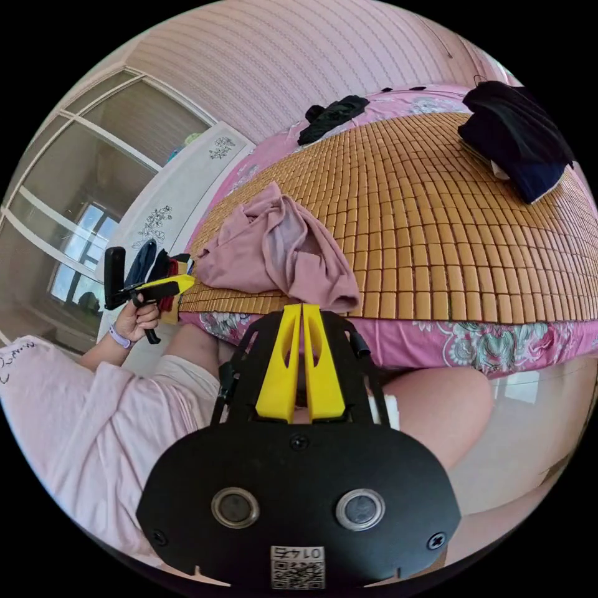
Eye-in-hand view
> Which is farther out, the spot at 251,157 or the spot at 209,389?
spot at 251,157
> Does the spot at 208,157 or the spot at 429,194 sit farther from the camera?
spot at 208,157
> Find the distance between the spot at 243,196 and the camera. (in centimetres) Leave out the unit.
80.3
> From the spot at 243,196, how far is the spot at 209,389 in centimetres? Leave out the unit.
90.2
